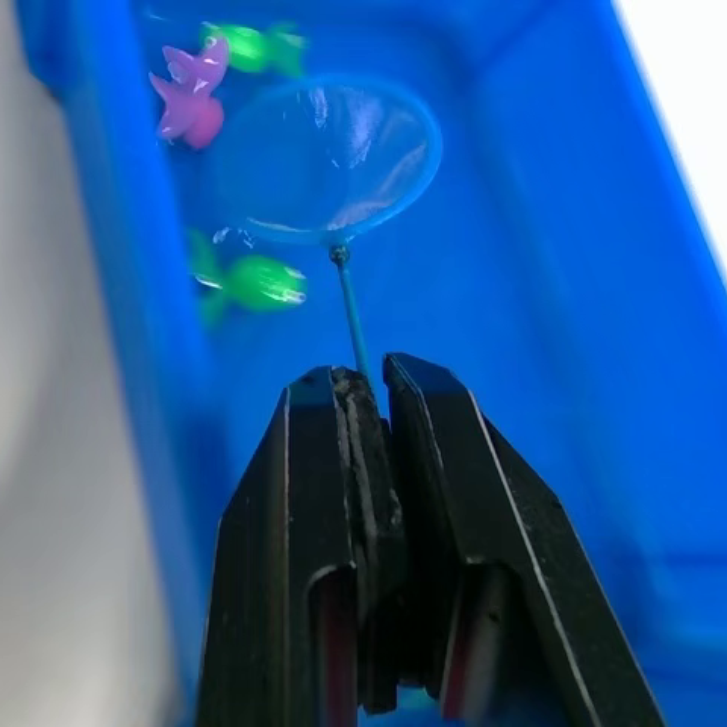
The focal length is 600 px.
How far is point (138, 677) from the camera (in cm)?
14.5
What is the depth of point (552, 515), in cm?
6.2
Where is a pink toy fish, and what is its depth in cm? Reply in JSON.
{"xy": [193, 117], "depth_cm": 18.3}
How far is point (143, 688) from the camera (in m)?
0.14
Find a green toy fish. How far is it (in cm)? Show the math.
Position in the image: (277, 49)
Edges: (255, 29), (255, 73)
Apparent span = 73 - 29 = 44 px
Physical span: about 1.5 cm
Depth = focal length * physical span / apparent span = 600 * 1.5 / 44 = 20.5 cm
